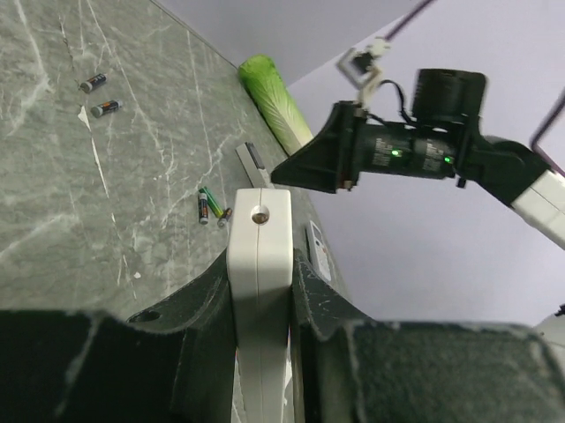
Find out if the spot at pixel x=508, y=146 is farther than 20 inches from the camera
Answer: No.
What's the range from the camera to the spot at pixel x=182, y=228, in inches?
Answer: Roughly 15.2 inches.
camera to the spot at pixel x=43, y=241 distance pls
Answer in inches.
Answer: Roughly 9.7 inches.
How distant is the spot at pixel x=508, y=146 from the spot at pixel x=521, y=189, in inches?
Answer: Roughly 1.9 inches.
